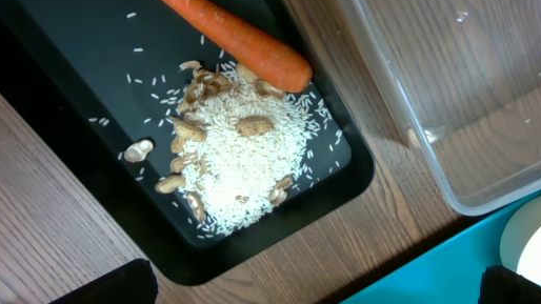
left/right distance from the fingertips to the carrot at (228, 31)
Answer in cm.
6.1 centimetres to the left

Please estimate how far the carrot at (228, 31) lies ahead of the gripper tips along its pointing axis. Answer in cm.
17.7 centimetres

